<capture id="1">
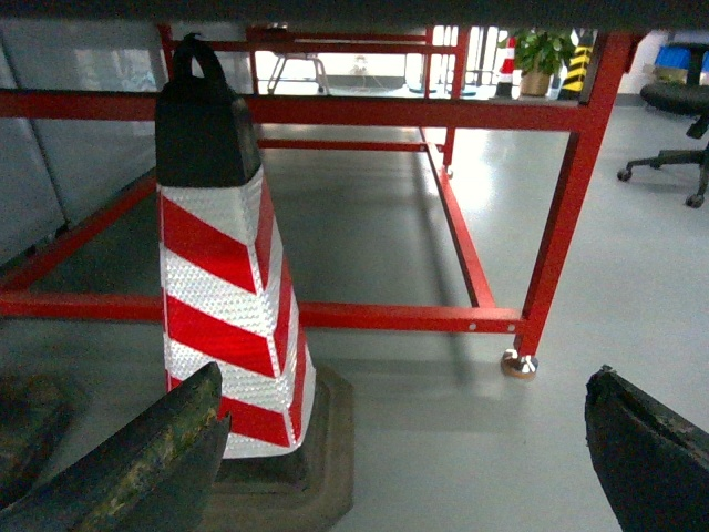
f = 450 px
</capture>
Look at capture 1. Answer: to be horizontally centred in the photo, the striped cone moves right.
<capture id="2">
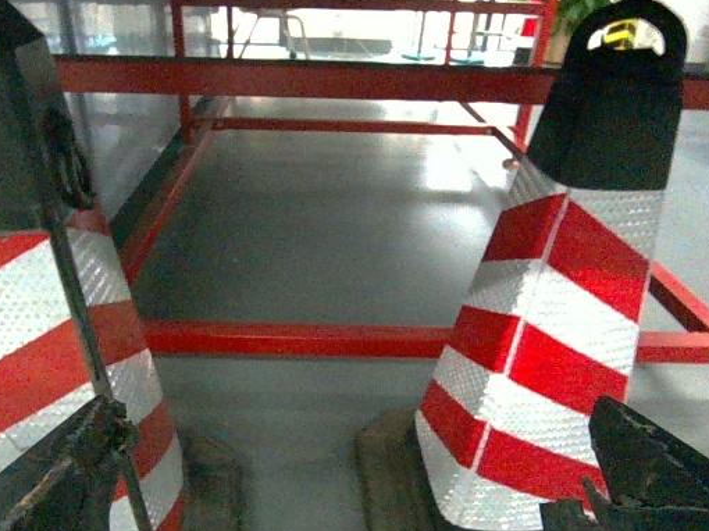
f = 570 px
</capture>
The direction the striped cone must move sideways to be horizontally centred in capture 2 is left.
